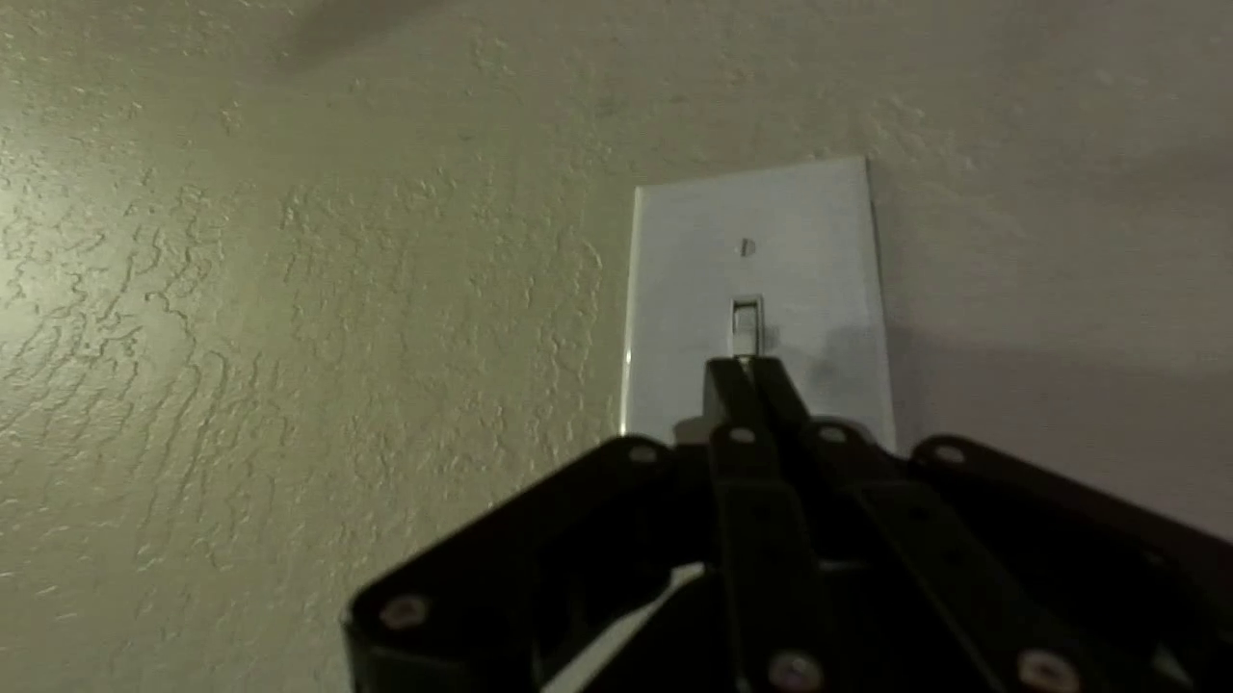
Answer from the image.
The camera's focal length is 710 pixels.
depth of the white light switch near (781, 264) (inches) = 9
